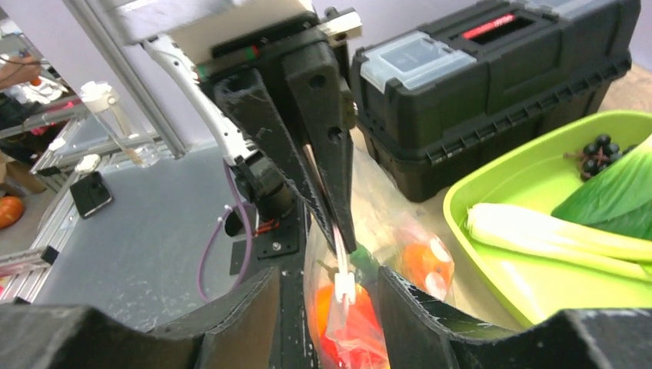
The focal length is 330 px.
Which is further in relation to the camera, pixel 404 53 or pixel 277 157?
pixel 404 53

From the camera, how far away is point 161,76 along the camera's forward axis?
27.14 inches

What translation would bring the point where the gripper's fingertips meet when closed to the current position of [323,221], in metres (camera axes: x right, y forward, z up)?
(-0.003, 0.050, 0.017)

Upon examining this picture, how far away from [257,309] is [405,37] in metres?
0.52

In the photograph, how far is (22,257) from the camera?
644 millimetres

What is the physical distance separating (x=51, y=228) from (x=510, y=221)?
90.2 cm

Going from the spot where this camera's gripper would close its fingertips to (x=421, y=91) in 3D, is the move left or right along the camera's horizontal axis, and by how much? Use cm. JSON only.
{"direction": "right", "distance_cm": 11.4}

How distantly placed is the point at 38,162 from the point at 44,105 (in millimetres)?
450

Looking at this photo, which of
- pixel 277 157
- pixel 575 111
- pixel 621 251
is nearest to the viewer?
pixel 277 157

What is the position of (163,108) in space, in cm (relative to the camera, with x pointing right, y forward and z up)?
(-37.5, 73.8, 17.8)

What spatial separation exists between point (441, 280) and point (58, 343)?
0.32 m

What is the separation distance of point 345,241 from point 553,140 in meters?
0.44

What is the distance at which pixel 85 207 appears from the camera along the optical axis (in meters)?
0.73

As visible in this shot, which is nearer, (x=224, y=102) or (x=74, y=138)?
(x=224, y=102)

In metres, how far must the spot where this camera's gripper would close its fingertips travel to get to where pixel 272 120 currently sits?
0.07

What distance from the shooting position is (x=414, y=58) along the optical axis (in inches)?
18.46

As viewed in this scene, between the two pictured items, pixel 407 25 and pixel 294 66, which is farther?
pixel 407 25

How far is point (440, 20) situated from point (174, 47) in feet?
1.33

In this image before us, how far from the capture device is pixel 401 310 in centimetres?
9.6

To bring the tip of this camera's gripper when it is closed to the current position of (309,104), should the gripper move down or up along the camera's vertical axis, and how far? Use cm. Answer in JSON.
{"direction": "up", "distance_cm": 7.5}

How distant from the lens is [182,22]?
99mm

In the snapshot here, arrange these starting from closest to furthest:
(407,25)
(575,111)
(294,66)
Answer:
(294,66), (575,111), (407,25)

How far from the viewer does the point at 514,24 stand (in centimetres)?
49.2

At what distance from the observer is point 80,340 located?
36 millimetres

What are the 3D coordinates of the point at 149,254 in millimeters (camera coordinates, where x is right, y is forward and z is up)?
(-332, 604, -120)

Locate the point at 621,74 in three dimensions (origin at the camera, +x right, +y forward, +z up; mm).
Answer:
(444, 505, 174)

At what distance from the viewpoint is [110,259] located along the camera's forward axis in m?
0.62
